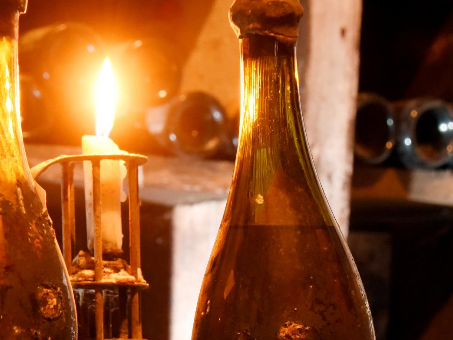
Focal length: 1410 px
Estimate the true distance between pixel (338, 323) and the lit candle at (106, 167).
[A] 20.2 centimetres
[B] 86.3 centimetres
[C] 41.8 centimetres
A
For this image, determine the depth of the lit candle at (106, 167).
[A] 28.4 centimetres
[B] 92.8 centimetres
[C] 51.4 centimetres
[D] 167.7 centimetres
B
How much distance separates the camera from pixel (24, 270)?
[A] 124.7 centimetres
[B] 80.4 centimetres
B
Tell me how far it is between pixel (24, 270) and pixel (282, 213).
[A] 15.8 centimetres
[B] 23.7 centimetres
A
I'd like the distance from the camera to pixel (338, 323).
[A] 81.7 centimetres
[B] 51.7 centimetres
A
